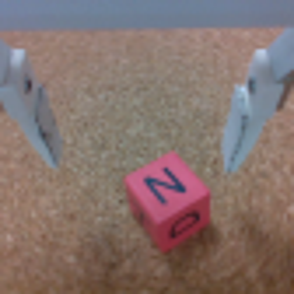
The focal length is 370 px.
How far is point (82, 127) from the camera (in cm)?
27.7
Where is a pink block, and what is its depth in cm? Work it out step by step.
Location: (166, 197)
Edge pixels: (145, 167), (192, 232)
Span in the image = √((192 - 145)² + (232 - 167)²) = 80 px
Real span ≈ 4.4 cm
Distance from the camera = focal length · real span / span in the image = 370 · 4.4 / 80 = 20.4 cm
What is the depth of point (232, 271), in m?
0.198
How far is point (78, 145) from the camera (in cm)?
26.6
